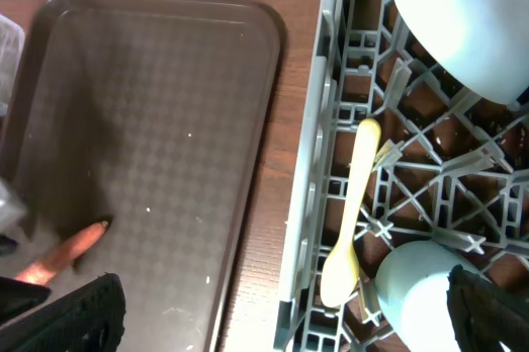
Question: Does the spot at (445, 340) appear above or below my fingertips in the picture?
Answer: below

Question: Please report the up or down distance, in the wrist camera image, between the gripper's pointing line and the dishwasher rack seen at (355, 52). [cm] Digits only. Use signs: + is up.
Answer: +5

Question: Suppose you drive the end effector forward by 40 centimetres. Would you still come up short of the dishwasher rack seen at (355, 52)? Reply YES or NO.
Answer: NO

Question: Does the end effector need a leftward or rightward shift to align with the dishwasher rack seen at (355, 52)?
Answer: right

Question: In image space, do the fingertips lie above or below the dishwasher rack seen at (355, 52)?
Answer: below

